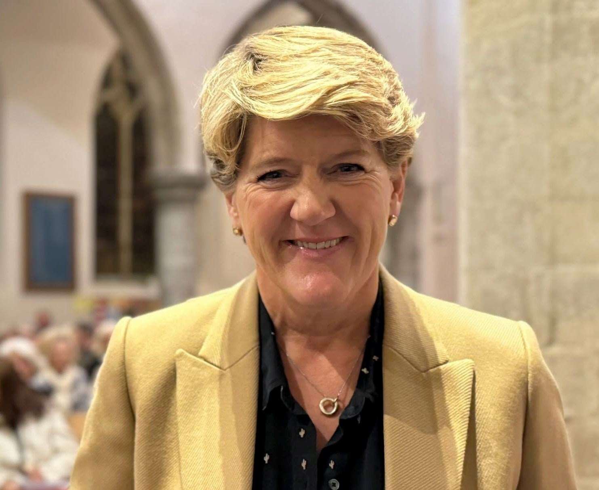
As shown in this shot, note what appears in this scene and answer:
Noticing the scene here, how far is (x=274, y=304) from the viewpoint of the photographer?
1559mm

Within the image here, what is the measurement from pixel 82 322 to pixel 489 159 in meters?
8.88

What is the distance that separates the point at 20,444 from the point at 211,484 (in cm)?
369

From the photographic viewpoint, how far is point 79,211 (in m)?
12.9

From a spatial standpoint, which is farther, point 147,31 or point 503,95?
point 147,31

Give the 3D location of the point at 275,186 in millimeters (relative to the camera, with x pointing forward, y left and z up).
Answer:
(1376, 38, 94)

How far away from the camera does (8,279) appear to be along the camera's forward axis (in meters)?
12.2

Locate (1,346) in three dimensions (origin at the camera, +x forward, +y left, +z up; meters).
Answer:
(6.49, 2.25, -0.76)

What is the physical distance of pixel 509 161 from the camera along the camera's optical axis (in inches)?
132

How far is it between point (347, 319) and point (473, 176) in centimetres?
206

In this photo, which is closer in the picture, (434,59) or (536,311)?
(536,311)

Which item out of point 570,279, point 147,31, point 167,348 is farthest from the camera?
point 147,31

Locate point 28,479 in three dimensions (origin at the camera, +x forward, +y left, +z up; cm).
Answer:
(468, 147, -128)

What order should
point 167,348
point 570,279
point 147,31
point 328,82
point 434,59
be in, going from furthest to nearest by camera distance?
point 434,59 > point 147,31 > point 570,279 > point 167,348 > point 328,82

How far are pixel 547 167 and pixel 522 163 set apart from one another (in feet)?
0.33

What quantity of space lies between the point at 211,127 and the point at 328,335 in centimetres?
42

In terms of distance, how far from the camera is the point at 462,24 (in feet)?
11.5

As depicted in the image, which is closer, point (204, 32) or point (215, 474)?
point (215, 474)

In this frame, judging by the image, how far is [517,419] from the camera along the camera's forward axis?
1.42m

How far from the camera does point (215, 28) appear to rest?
11.4 metres

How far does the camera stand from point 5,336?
8.03m

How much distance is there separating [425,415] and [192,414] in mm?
396

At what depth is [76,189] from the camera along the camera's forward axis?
1279cm
